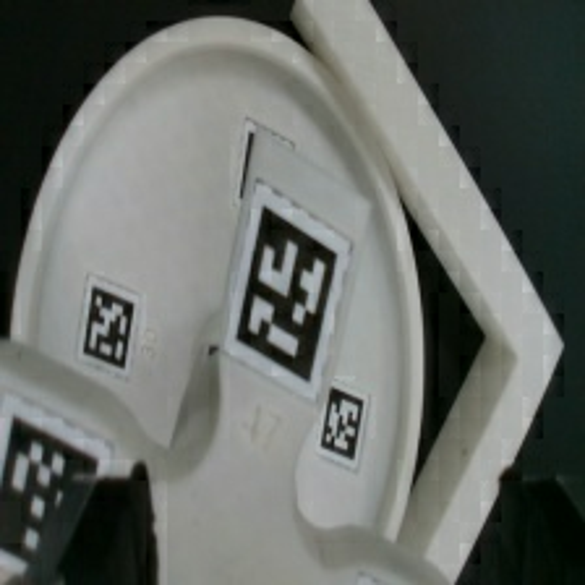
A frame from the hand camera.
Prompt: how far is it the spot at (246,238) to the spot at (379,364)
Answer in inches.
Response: Around 5.7 inches, point to point.

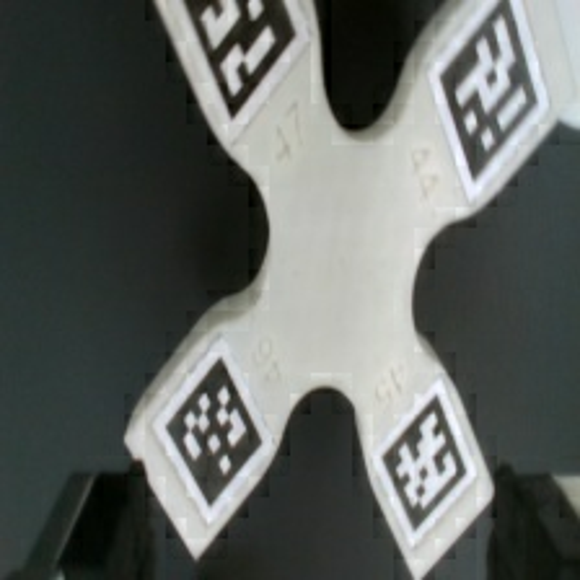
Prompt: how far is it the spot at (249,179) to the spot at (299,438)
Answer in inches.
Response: Around 2.5 inches, point to point.

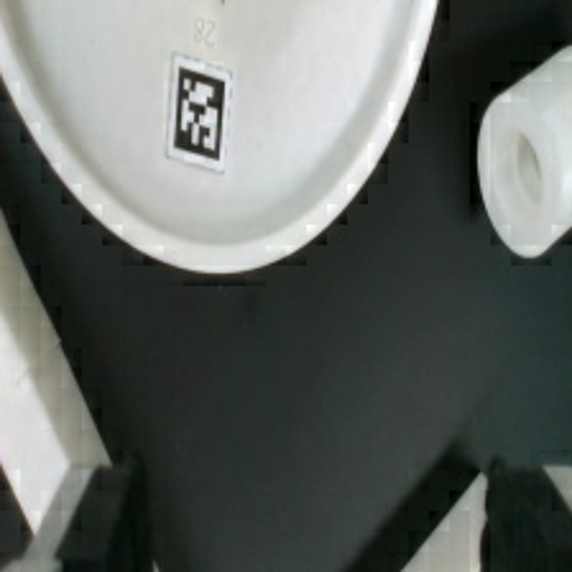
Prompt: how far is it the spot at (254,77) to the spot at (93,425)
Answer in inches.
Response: Around 4.4 inches, point to point.

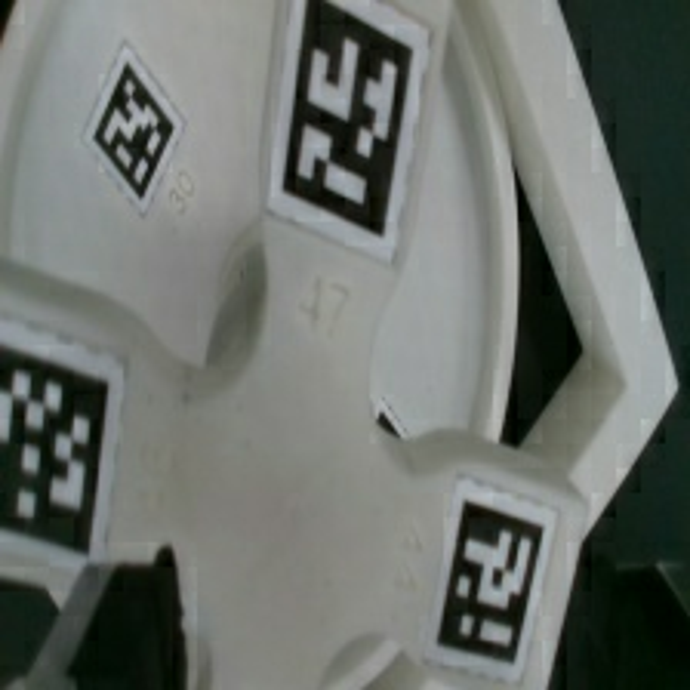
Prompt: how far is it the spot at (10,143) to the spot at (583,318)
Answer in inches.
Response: Around 8.9 inches, point to point.

